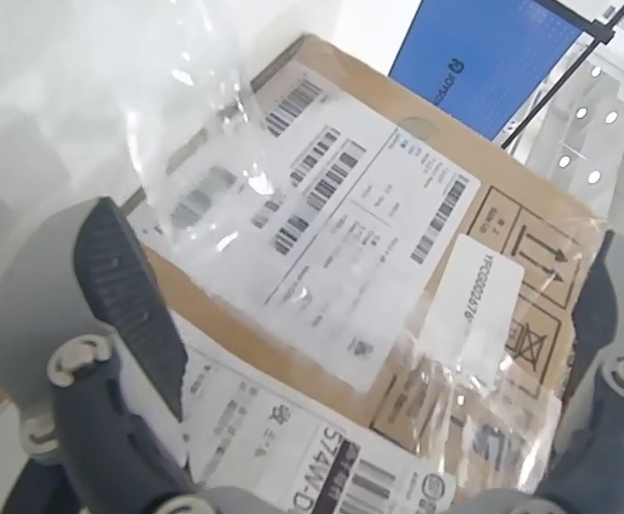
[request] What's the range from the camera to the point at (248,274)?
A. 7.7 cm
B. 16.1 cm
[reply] B.
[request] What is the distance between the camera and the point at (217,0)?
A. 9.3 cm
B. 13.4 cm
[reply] B.
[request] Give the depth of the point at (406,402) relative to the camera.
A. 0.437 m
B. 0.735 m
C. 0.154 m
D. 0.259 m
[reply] C.
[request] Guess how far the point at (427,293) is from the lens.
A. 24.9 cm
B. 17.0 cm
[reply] B.
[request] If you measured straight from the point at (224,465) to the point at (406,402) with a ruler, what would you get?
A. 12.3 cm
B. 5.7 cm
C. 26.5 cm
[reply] B.
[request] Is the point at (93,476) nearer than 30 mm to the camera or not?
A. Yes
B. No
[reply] B.
